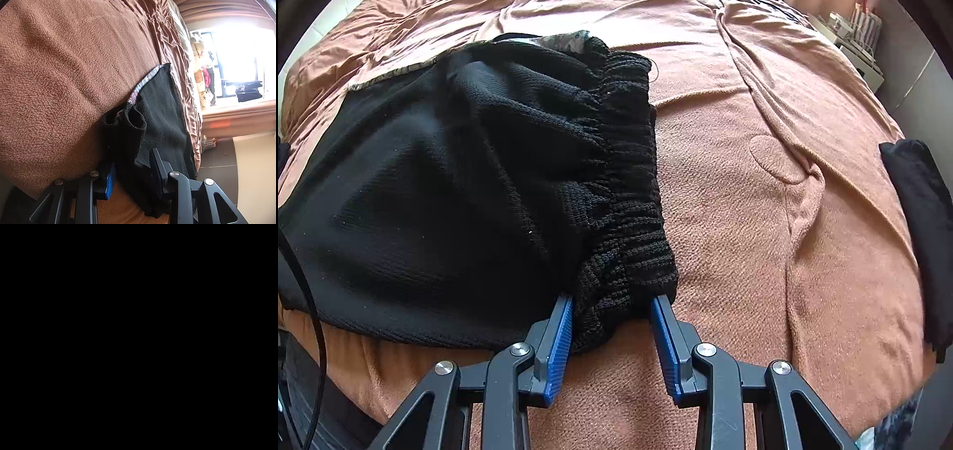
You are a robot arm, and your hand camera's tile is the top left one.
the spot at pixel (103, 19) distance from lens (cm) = 13
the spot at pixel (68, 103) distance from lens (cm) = 8
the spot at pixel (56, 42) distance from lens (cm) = 7
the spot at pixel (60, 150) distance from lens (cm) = 7
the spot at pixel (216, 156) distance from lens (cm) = 166
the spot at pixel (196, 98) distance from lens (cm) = 129
